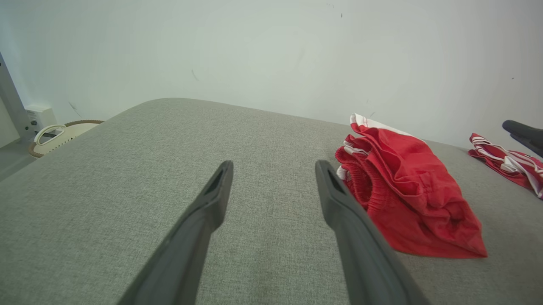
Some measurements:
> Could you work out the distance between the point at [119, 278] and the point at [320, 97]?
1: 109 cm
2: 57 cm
2
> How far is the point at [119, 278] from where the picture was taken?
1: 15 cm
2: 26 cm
1
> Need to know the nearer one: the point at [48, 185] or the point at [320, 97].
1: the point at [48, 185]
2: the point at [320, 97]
1
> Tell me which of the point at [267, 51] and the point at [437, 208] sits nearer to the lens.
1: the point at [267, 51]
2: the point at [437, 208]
2
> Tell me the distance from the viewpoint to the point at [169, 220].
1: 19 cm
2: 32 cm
1
